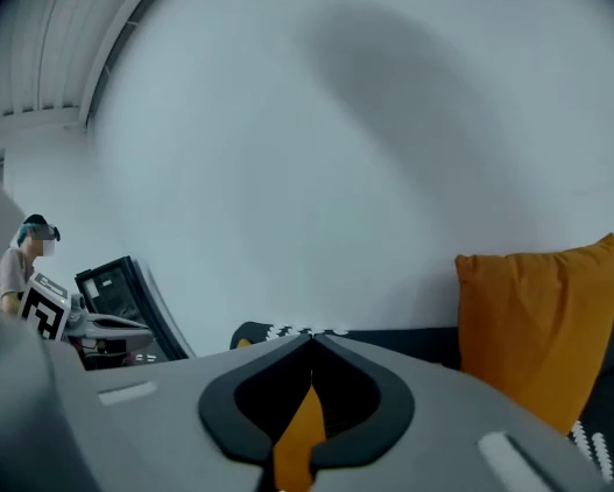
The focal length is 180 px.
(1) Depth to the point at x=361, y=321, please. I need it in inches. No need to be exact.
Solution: That's 16 in.
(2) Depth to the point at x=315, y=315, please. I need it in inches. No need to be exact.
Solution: That's 18 in.
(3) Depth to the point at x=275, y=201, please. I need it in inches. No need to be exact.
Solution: That's 16 in.
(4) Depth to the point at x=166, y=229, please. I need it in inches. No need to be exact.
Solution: That's 25 in.
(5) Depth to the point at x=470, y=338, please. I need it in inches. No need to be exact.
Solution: That's 7 in.
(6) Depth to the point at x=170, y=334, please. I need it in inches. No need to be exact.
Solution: That's 39 in.
